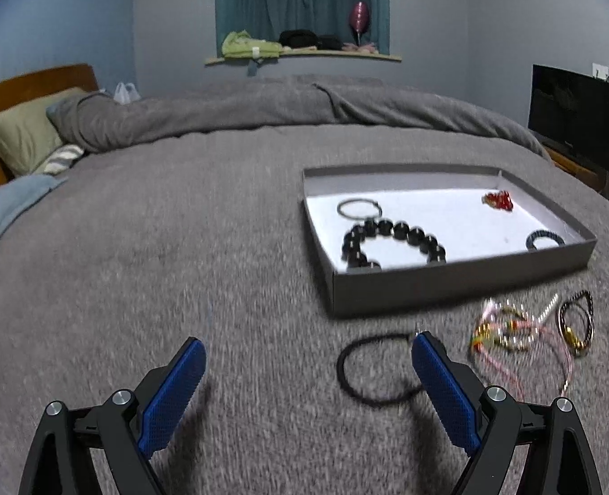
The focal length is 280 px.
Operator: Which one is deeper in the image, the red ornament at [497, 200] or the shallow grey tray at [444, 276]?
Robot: red ornament
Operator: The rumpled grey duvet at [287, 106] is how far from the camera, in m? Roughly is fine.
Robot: 0.72
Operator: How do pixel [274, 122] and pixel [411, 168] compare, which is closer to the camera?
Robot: pixel [411, 168]
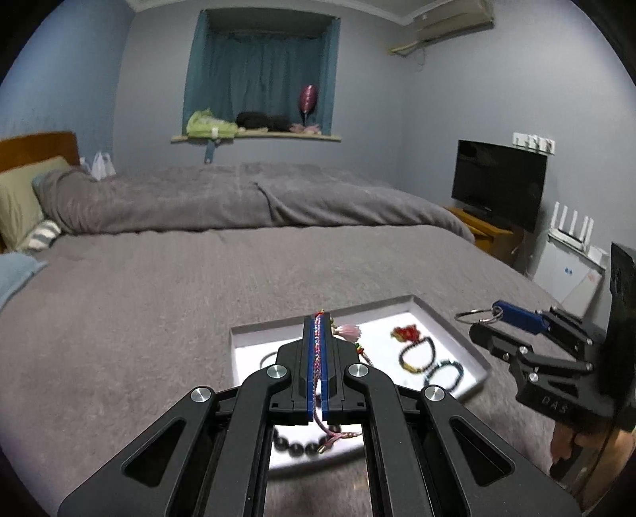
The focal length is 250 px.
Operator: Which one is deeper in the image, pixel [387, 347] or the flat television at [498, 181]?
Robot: flat television at [498, 181]
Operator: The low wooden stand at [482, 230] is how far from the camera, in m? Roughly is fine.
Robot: 1.14
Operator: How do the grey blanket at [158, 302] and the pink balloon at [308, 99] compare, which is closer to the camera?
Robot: grey blanket
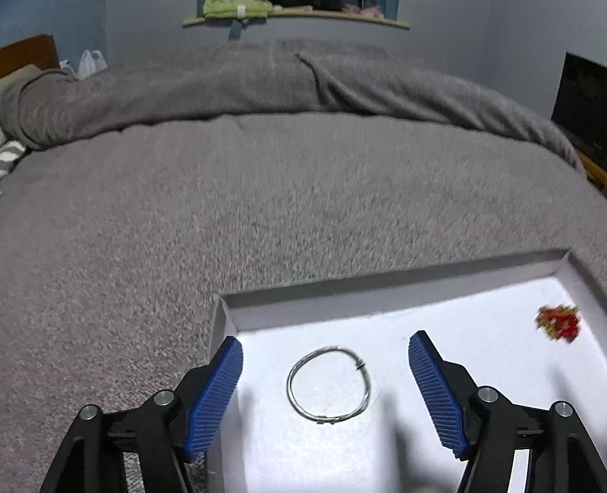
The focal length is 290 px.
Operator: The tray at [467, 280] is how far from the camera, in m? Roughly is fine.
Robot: 0.18
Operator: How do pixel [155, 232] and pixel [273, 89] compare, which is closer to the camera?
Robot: pixel [155, 232]
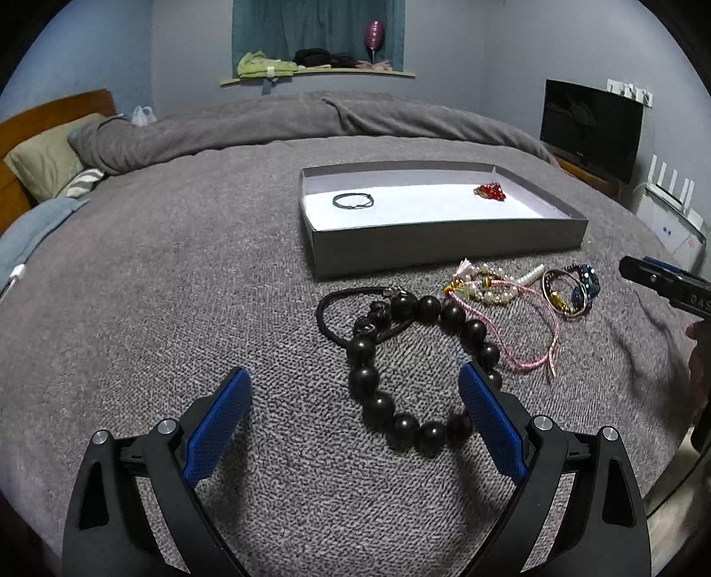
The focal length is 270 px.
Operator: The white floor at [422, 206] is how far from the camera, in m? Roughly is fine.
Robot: 0.29
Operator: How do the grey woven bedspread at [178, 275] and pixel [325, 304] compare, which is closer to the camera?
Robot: pixel [325, 304]
